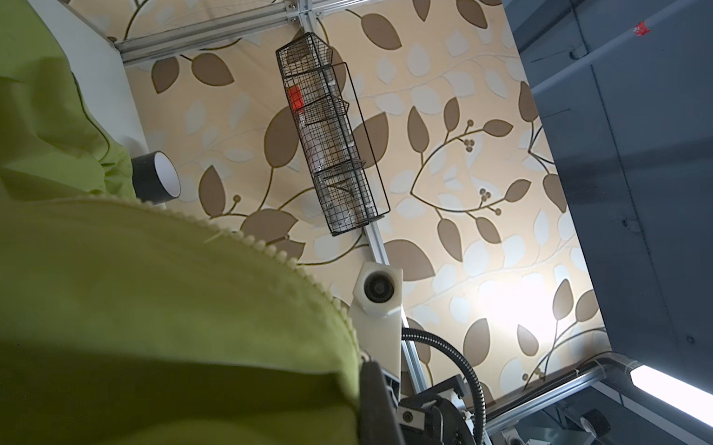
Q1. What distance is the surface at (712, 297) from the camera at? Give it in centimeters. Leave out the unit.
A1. 226.5

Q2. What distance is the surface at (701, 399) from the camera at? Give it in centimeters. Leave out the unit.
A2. 62.0

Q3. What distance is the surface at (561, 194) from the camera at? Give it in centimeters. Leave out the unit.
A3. 81.9

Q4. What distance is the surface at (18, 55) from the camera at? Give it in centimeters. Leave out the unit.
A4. 29.1

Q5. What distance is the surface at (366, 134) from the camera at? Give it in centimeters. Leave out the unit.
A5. 75.1

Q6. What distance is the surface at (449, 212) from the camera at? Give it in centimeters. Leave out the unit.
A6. 78.2

